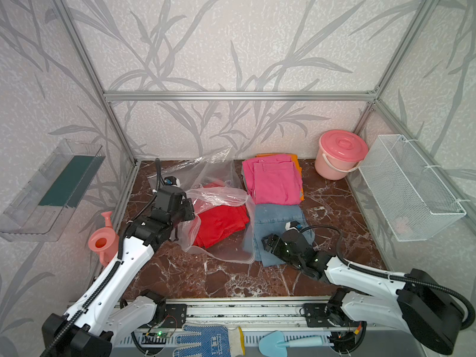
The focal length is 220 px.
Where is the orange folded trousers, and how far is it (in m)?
(297, 164), 1.152 m
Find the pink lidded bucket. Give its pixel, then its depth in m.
(331, 163), 1.023 m
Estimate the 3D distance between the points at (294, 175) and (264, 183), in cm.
15.4
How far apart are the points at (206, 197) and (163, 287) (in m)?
0.382
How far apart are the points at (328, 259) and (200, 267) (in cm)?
47.5
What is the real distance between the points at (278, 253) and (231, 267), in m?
0.207
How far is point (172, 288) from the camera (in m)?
0.812
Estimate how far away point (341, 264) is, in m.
0.577
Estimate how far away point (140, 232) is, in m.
0.511
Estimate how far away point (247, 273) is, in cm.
84.6
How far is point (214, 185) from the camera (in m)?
0.921
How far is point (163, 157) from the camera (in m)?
1.269
